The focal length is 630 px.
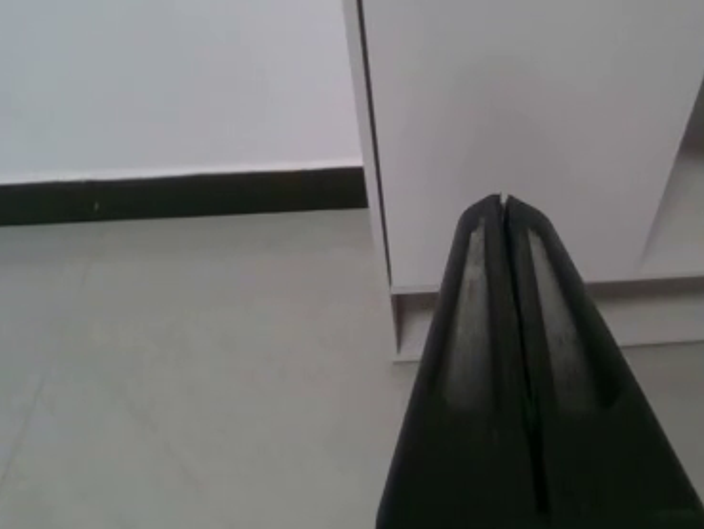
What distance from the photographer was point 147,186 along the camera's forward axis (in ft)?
2.739

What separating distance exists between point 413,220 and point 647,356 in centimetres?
37.5

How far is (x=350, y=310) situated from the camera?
0.775 metres

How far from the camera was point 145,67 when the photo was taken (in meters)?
0.728

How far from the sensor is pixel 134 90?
2.464ft

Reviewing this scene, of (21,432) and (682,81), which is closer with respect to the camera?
(682,81)

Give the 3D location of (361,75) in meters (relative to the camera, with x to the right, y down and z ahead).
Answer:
(0.007, -0.129, 0.424)

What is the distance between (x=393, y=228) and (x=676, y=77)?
0.842 ft

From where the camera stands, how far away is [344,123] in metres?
0.767

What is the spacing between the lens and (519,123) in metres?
0.454

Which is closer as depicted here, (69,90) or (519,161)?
(519,161)

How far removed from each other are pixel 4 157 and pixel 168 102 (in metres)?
0.228

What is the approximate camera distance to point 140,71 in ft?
2.404

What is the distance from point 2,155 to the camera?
32.46 inches

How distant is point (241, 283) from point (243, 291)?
0.49 inches

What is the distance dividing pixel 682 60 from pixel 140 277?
2.228ft

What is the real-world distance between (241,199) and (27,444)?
1.189ft

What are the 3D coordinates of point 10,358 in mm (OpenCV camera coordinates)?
(-395, 109, 796)

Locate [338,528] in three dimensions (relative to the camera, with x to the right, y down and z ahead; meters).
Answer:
(-0.012, 0.262, 0.632)

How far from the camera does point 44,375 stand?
778 millimetres
